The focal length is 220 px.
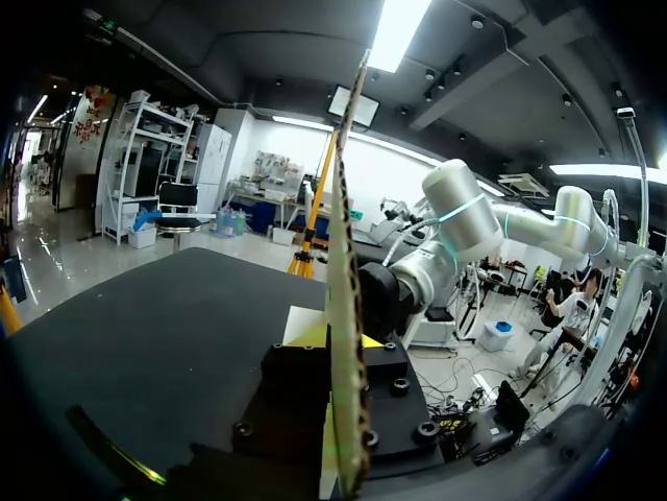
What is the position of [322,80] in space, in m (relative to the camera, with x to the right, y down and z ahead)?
(-0.253, -3.279, 3.522)

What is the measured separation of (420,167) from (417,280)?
16.423 ft

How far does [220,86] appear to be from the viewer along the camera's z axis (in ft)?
9.914

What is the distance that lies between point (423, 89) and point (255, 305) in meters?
4.079

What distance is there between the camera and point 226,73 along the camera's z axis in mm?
2924

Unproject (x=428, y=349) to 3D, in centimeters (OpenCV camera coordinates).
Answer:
(84.8, 94.5, 170.7)

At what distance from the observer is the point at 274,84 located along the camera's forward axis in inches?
152.08

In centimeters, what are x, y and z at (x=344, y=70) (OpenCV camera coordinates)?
(16.2, -305.7, 298.0)

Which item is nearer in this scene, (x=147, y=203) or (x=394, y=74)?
(x=147, y=203)

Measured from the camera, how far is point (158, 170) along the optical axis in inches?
87.10

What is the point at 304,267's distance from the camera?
1.316 metres

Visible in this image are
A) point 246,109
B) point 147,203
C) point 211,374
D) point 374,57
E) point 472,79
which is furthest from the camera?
point 246,109

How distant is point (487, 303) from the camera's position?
3.571 meters

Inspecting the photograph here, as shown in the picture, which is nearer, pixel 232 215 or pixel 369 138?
pixel 232 215

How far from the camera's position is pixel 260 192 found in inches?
169.06

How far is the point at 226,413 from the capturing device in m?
0.181

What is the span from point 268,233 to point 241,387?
420.0 cm

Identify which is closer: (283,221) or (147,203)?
(147,203)

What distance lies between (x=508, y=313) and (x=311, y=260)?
415.4cm

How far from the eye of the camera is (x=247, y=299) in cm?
46.9

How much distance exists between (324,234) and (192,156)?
301.7cm

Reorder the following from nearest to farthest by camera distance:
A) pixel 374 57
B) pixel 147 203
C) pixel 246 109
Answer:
pixel 374 57, pixel 147 203, pixel 246 109

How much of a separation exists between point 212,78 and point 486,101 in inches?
188.98
